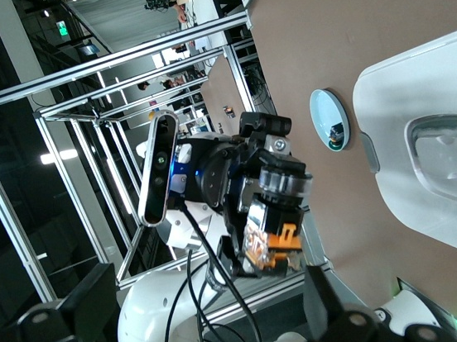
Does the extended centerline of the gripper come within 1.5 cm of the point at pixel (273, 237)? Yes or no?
No.
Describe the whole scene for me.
A robot arm with black and white parts, a mounted camera bar and an orange piece is seen beside a brown tabletop. A small round pale-blue item and a large white object with a recess are on the table. Behind the arm are a metal frame, ceiling lights and a green lit sign.
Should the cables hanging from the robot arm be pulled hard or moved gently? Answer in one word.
Gently
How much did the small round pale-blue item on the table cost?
I can't tell its price from the photo.
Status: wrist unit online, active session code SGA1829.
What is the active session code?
SGA1829
